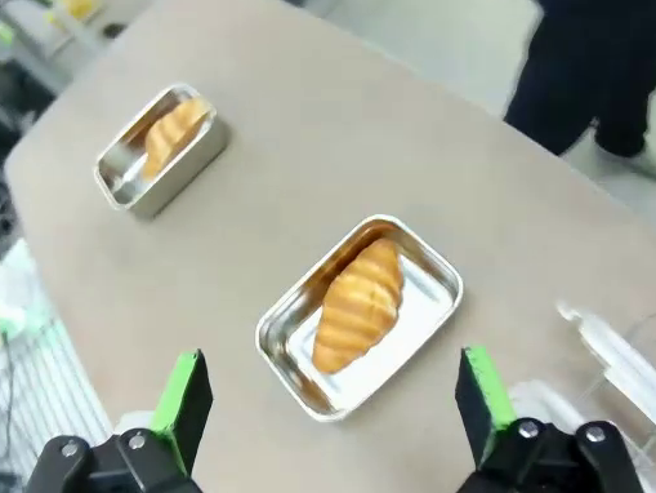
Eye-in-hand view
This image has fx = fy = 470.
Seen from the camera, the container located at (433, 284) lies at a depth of 45.7 centimetres.
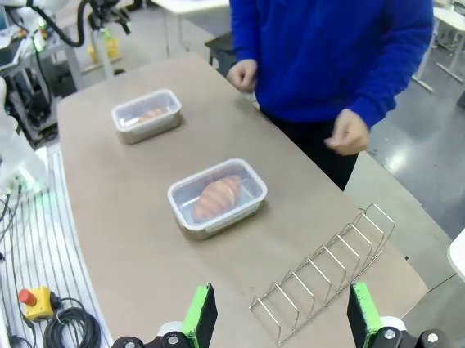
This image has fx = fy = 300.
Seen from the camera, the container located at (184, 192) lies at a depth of 63.9 centimetres.
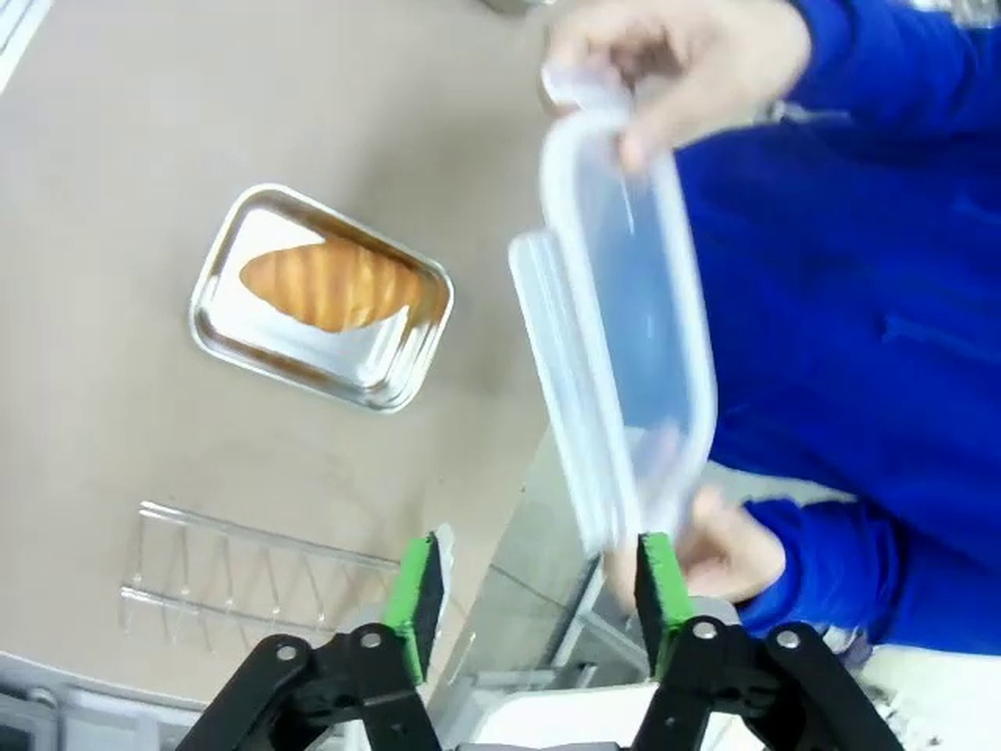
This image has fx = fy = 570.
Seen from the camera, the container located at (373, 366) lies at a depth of 48.2 centimetres.
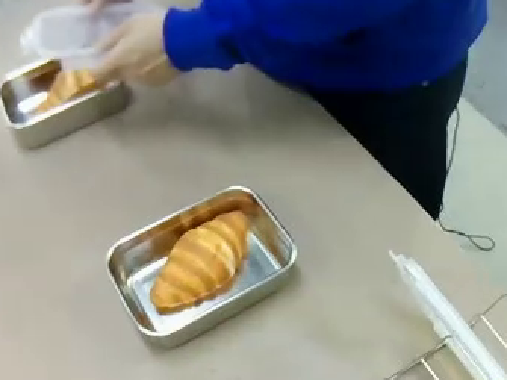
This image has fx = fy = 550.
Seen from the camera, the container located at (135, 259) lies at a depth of 59.9 centimetres.
